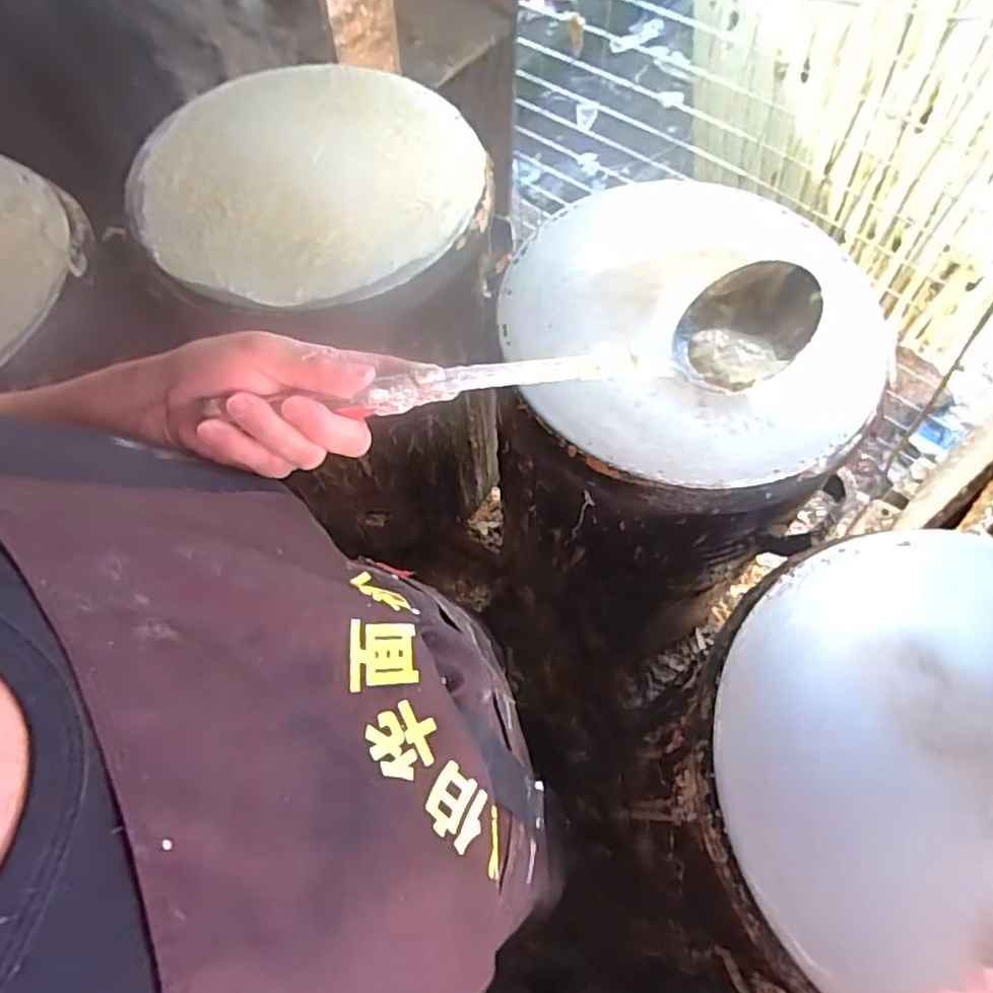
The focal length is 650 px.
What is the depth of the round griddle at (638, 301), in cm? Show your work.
Opposite edges: (498, 341), (895, 341)
True span ≈ 39.0 cm
Apparent span = 895 − 498 = 397 px
Distance = focal length × true span ÷ apparent span = 650 × 39.0 ÷ 397 = 63.9 cm
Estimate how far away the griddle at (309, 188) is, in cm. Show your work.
Opposite edges: (126, 188), (489, 188)
True span ≈ 39.5 cm
Apparent span = 489 − 126 = 363 px
Distance = focal length × true span ÷ apparent span = 650 × 39.5 ÷ 363 = 70.7 cm
